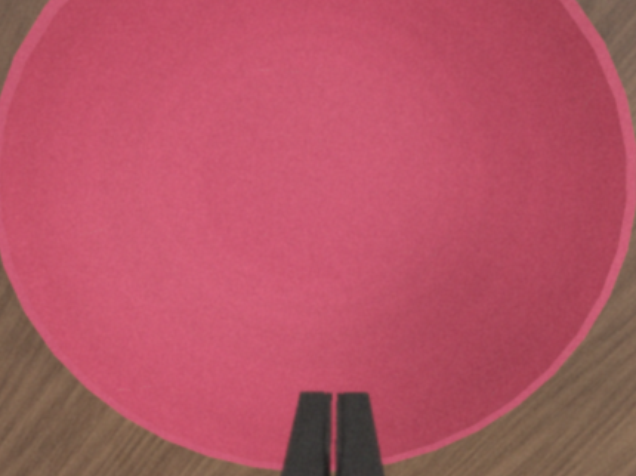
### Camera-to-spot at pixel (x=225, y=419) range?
25.9 centimeters.

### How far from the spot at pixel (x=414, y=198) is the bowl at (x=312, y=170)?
3.8 centimeters.

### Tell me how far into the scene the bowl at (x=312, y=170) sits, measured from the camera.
24.9 centimeters.

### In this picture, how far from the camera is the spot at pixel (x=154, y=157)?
24.3 centimeters.

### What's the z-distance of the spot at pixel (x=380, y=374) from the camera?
26.7 centimeters.

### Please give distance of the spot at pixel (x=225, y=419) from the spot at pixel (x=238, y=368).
1.9 centimeters.

